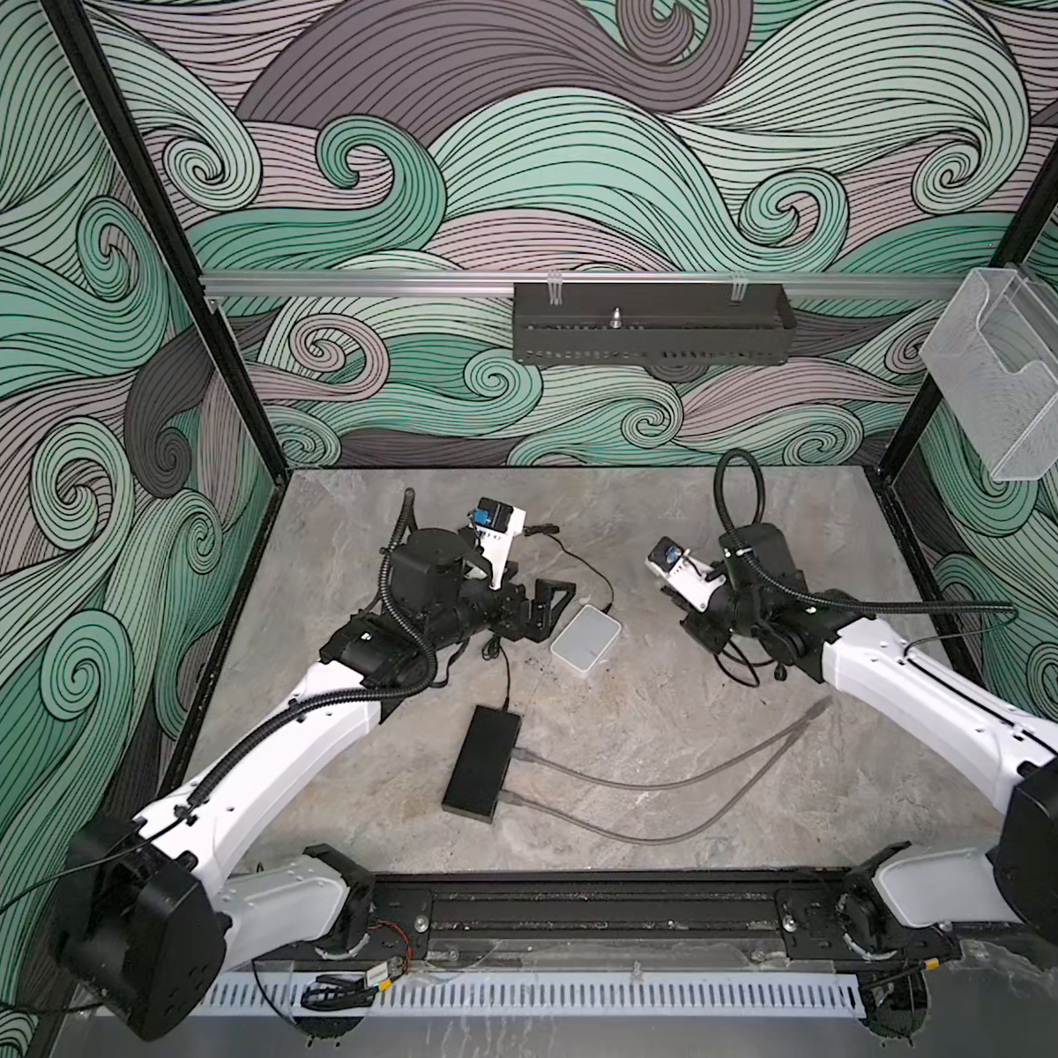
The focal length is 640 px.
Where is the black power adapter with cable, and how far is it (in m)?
(491, 650), 0.985 m
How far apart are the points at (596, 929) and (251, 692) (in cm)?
57.7
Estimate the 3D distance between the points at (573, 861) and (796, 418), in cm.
86.0
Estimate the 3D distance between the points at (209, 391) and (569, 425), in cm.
62.0
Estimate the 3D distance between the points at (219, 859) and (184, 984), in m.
0.080
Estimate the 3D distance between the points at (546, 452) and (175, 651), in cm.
70.9
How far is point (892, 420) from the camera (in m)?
1.206
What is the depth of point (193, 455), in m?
1.011
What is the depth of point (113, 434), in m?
0.822
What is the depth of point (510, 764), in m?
0.873
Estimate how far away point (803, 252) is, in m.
0.968
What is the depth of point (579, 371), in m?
1.118
